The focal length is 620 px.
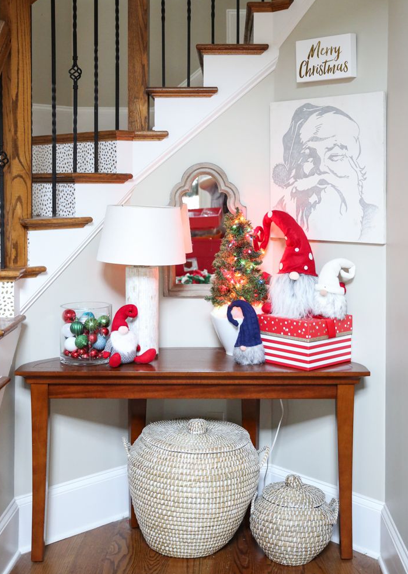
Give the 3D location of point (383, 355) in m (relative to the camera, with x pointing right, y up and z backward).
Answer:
(0.70, -0.27, -2.45)

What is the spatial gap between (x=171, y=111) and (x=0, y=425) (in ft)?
4.84

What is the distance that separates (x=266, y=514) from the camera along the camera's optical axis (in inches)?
93.7

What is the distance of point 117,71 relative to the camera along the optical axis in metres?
2.74

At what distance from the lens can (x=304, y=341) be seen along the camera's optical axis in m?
2.33

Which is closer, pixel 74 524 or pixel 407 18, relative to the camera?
pixel 407 18

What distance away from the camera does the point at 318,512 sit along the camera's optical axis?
2.36 meters

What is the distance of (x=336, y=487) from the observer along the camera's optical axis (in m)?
2.63

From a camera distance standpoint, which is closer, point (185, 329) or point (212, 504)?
point (212, 504)

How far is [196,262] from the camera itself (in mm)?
2828

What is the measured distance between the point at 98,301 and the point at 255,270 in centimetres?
69

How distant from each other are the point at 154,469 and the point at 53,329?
2.30ft

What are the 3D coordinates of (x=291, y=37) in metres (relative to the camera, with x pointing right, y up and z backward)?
(0.37, 1.07, -2.64)

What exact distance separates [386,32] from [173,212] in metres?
1.06

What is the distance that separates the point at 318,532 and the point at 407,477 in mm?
427

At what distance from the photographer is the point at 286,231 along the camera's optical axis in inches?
99.1

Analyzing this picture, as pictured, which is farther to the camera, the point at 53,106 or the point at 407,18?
the point at 53,106

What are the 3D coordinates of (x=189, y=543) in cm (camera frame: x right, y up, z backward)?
(-6, -97, -238)

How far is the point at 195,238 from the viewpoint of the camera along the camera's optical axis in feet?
9.28

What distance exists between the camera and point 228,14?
3.54 metres

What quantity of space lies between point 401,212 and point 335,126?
52 cm
